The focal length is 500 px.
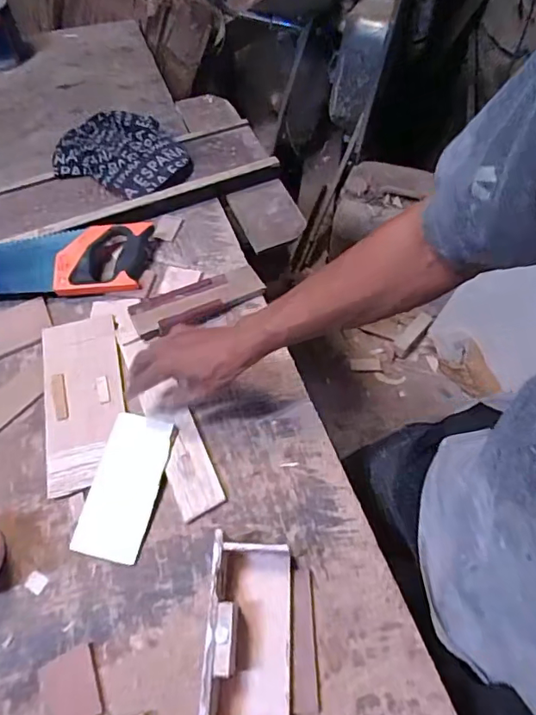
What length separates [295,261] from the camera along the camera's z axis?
1582 mm

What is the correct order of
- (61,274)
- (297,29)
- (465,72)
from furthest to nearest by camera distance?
1. (465,72)
2. (297,29)
3. (61,274)

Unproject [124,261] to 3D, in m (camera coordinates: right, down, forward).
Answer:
(-0.231, -0.165, 0.791)

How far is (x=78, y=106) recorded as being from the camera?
1.02m

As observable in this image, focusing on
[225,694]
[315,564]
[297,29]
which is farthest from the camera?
[297,29]

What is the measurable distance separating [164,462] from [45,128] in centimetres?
77.5

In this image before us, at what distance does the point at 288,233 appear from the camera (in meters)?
0.84

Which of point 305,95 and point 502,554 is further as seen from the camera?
point 305,95

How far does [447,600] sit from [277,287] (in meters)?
1.19

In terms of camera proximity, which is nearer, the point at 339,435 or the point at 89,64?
the point at 89,64

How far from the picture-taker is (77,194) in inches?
33.19

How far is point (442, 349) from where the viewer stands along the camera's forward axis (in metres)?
1.46

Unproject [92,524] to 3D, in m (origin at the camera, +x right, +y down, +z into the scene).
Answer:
(-0.203, 0.179, 0.631)

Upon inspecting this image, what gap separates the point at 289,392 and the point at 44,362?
1.119 feet

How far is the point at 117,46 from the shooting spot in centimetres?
116.0

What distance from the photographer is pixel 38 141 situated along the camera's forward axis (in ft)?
3.16

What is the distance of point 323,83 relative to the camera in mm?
1322

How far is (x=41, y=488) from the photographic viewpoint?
66.1 centimetres

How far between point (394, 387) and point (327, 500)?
92.1cm

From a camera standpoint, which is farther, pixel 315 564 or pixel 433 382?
pixel 433 382

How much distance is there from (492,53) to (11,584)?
1.60 m

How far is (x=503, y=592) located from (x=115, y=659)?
0.39m

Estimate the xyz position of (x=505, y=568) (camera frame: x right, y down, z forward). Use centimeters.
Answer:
(17.7, 14.8, 40.7)
